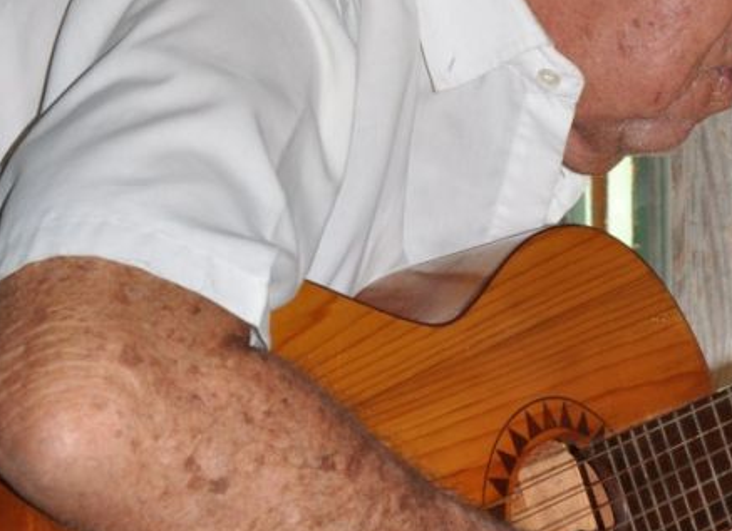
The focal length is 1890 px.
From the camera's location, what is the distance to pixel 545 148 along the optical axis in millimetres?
1710

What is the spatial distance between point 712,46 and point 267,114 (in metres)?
0.62

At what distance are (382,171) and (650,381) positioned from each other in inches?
12.8

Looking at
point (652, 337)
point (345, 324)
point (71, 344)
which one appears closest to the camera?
point (71, 344)

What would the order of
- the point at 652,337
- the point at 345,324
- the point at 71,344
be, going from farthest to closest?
the point at 652,337, the point at 345,324, the point at 71,344

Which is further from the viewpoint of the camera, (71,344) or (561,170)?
(561,170)

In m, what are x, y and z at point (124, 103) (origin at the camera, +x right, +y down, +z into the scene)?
(-0.14, -0.09, 1.11)

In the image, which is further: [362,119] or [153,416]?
[362,119]

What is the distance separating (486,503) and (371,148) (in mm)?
302

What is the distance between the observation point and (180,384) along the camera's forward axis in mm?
1086

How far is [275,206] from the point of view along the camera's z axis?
114 cm

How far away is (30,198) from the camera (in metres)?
1.10

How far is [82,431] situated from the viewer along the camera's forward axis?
1.06 m

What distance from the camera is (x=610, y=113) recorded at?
1.70 m

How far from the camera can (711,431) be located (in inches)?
67.0

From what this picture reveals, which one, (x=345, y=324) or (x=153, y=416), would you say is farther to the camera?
(x=345, y=324)

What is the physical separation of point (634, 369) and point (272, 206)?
621 millimetres

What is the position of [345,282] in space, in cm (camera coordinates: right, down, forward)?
(-2, 1, 160)

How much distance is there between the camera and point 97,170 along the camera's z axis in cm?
108

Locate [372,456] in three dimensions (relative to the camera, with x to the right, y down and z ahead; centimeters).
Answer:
(0, 12, 119)

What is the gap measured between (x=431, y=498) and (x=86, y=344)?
279mm

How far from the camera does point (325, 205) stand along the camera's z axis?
1297 mm

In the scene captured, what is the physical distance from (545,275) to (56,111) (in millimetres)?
602
